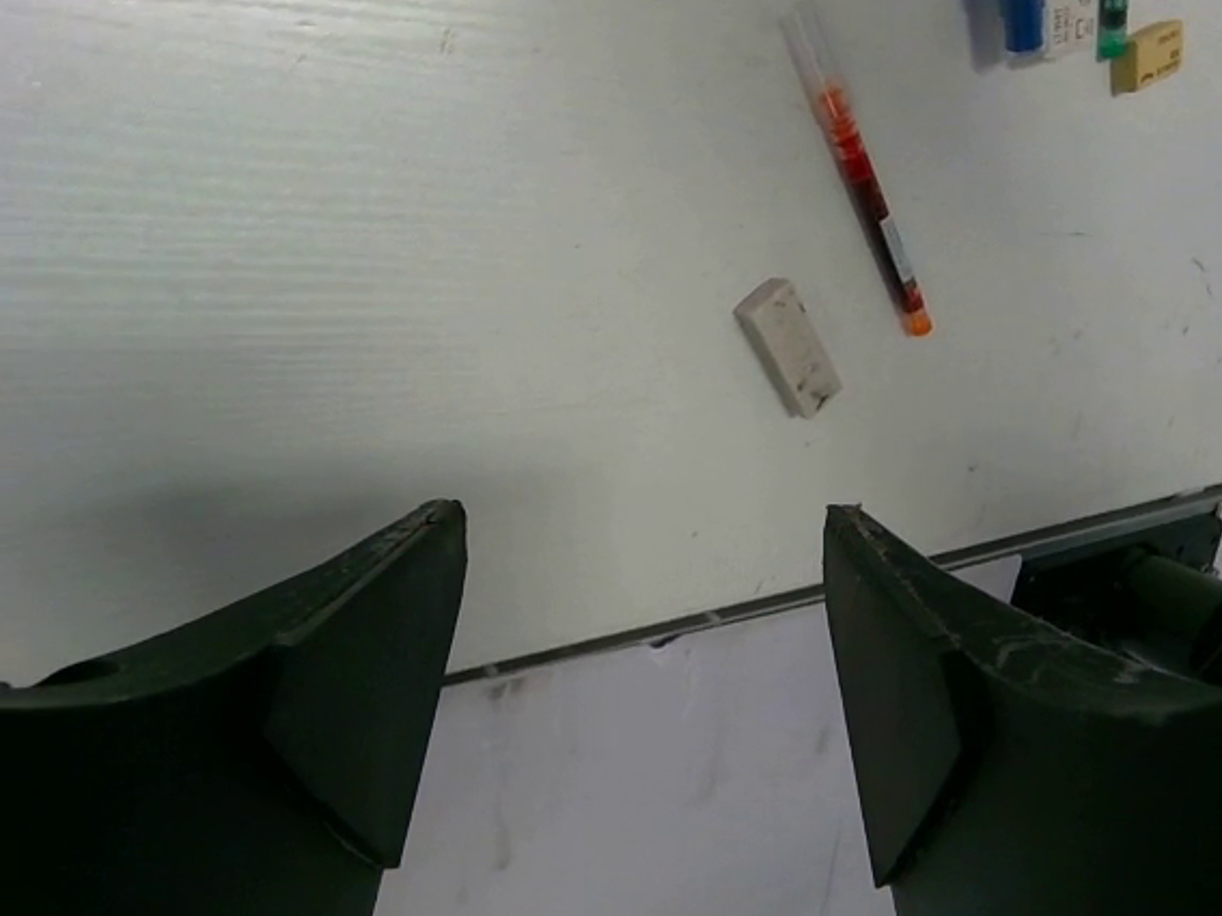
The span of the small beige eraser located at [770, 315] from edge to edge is 2.2 centimeters.
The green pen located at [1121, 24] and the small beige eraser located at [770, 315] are 21.3 centimeters apart.
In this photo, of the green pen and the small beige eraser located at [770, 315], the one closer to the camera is the small beige eraser.
